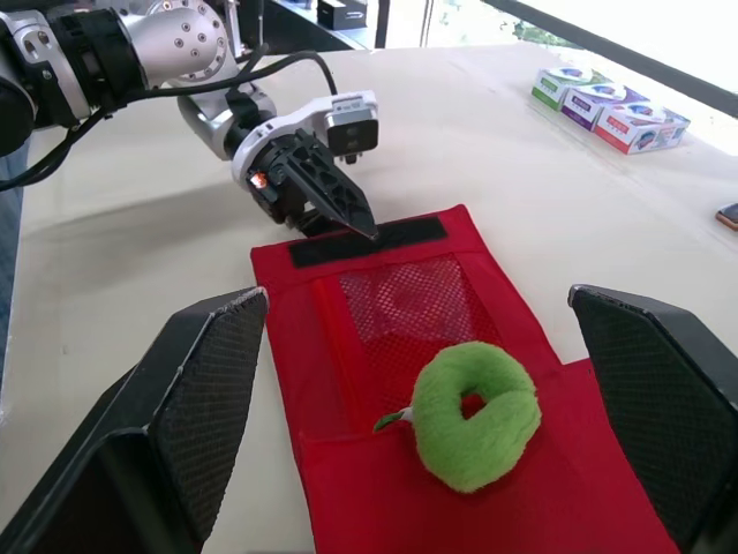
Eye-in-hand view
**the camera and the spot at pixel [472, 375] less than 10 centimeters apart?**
No

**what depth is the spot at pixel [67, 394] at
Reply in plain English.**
Looks like 26.2 centimeters.

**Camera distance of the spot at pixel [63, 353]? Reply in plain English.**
I'd estimate 28.0 centimeters.

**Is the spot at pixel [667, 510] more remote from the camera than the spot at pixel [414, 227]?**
No

